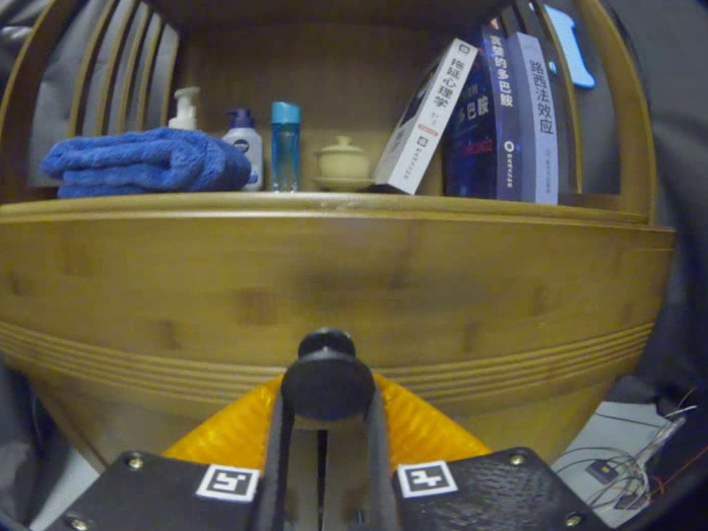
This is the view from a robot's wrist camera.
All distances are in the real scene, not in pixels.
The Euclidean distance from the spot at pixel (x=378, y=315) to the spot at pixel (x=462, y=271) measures 5 centimetres.
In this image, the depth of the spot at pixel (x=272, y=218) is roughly 16 centimetres.
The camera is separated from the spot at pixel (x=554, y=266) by 19 centimetres.
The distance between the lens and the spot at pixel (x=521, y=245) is 18 centimetres.
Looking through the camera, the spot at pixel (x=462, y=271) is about 18 centimetres away.
